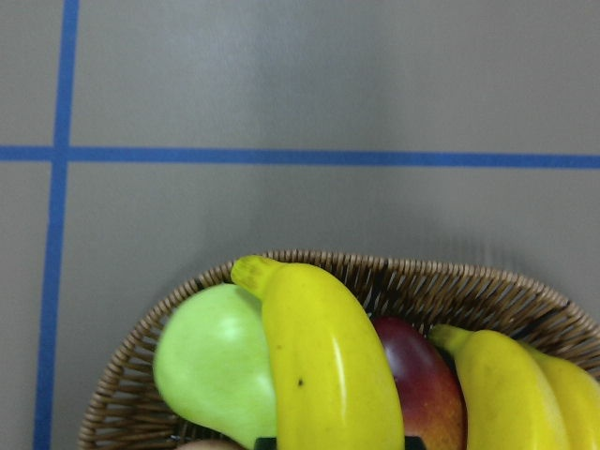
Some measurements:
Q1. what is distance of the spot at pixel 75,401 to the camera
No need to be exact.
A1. 26cm

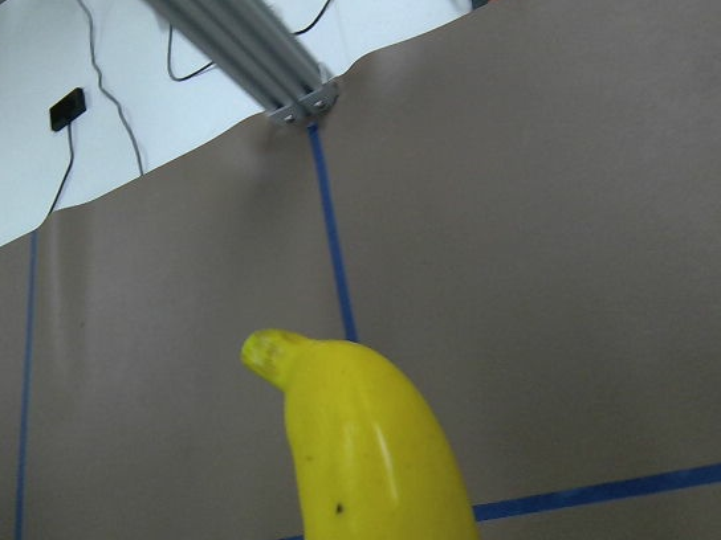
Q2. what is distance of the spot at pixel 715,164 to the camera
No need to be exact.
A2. 41cm

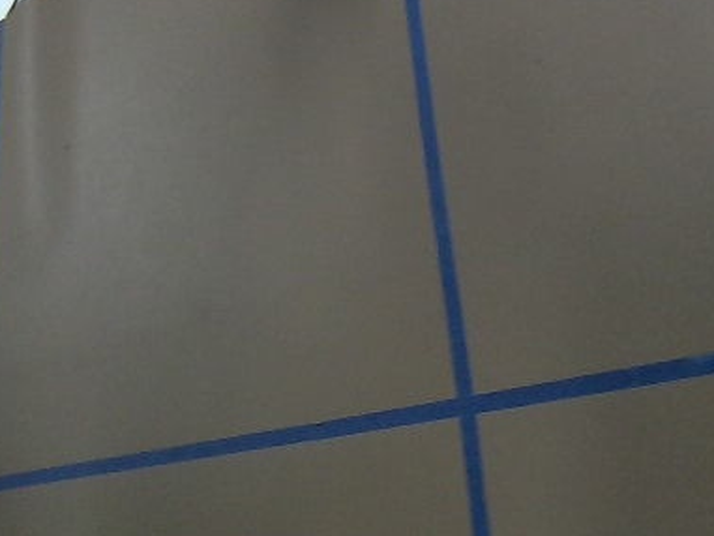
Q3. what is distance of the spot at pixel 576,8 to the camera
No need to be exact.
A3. 49cm

